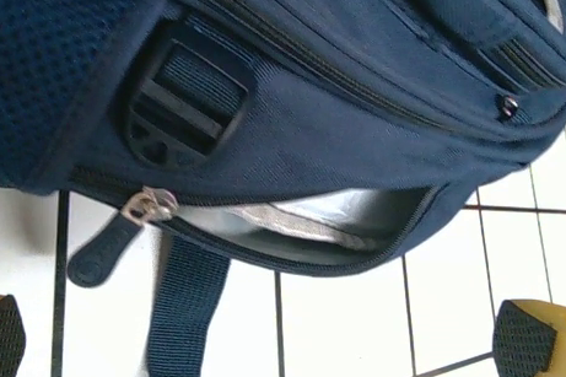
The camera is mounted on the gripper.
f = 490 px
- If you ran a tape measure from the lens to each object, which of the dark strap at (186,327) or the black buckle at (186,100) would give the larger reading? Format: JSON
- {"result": "the dark strap"}
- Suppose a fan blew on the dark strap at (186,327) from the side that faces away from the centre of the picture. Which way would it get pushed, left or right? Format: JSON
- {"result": "right"}
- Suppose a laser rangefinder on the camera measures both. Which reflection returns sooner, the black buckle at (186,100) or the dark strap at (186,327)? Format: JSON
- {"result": "the black buckle"}
